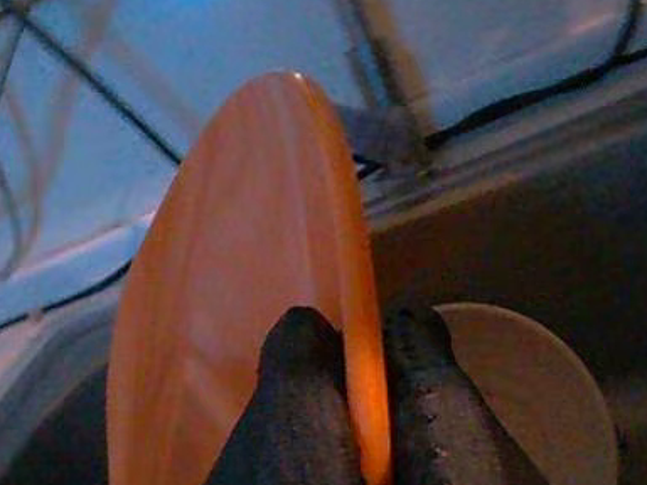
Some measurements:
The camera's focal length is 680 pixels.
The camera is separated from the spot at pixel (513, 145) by 43.2 cm.
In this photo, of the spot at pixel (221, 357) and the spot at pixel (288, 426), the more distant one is the spot at pixel (221, 357).
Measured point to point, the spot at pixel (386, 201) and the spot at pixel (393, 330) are 35.4 cm apart.
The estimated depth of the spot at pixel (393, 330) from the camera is 8.6 cm.
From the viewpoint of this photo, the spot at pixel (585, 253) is 40.9 cm away.
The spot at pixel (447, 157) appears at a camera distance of 45.2 cm.
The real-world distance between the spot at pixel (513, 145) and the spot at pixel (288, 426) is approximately 39.3 cm.
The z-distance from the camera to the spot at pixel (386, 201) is 43.7 cm.
